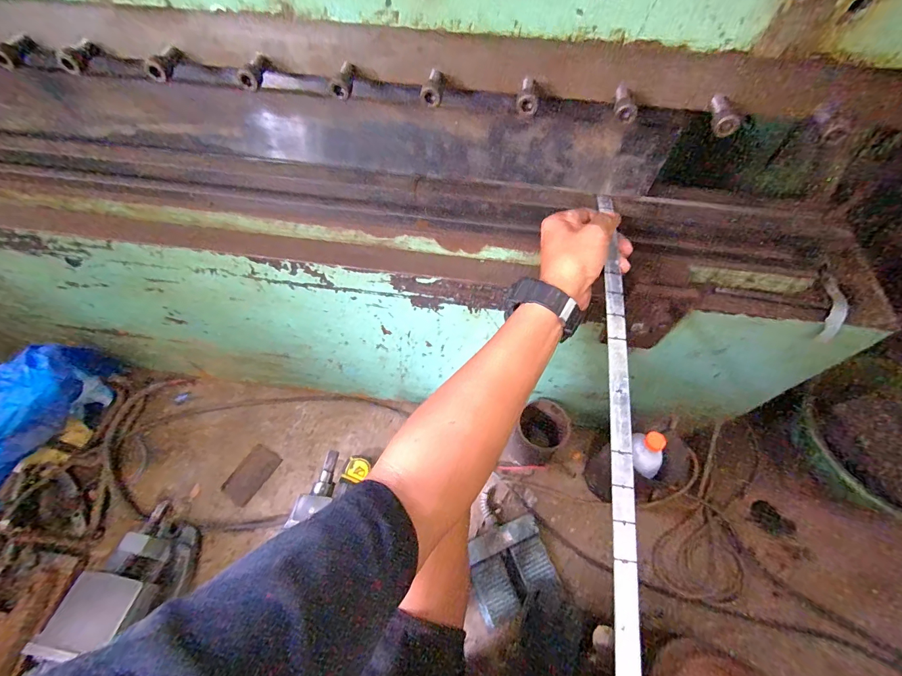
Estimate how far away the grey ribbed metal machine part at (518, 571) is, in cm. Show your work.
Endpoints: (476, 536), (511, 620)
True size ≈ 17.8 cm
Apparent size = √((511 - 476)² + (620 - 536)²) = 91 px
Focal length ≈ 390 px
Distance from the camera = focal length × true size / apparent size = 390 × 17.8 / 91 = 76.3 cm
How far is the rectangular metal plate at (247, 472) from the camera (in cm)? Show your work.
Endpoints: (272, 450), (229, 499)
True size ≈ 14.4 cm
Apparent size = √((272 - 229)² + (499 - 450)²) = 65 px
Distance from the camera = focal length × true size / apparent size = 390 × 14.4 / 65 = 86.4 cm
